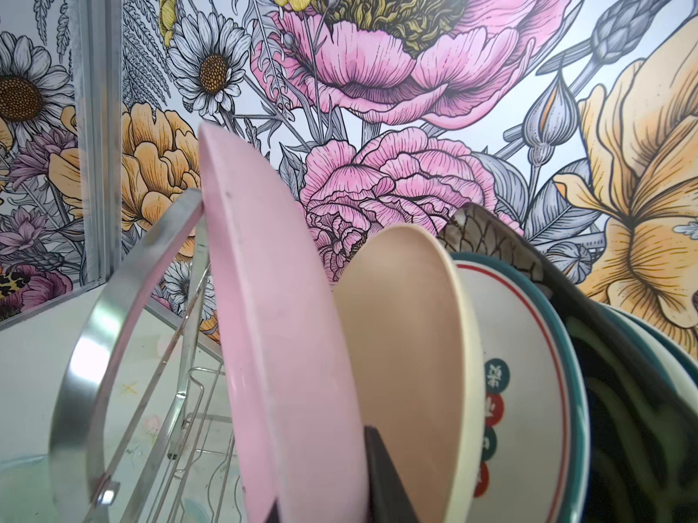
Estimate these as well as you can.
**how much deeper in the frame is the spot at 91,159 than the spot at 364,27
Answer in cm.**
14.6 cm.

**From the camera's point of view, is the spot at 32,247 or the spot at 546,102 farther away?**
The spot at 32,247.

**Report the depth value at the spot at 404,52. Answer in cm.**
33.2 cm.

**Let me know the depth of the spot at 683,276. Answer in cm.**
32.1 cm.

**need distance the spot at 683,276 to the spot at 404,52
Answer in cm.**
37.0 cm.

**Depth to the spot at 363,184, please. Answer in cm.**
39.2 cm.

